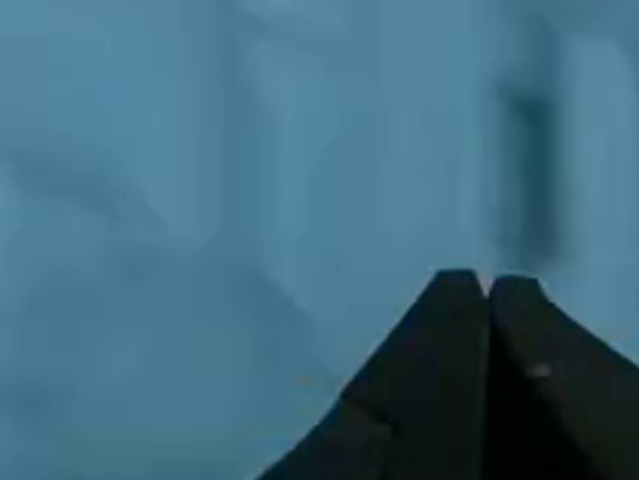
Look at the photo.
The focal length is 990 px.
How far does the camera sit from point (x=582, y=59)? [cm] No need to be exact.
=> ~20 cm.
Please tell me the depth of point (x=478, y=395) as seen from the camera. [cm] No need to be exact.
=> ~7 cm.
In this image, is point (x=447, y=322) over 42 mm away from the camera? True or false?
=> True.
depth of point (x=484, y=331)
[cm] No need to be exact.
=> ~9 cm.
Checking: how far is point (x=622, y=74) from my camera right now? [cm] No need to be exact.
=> ~20 cm.
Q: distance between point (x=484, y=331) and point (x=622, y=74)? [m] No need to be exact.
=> ~0.13 m.
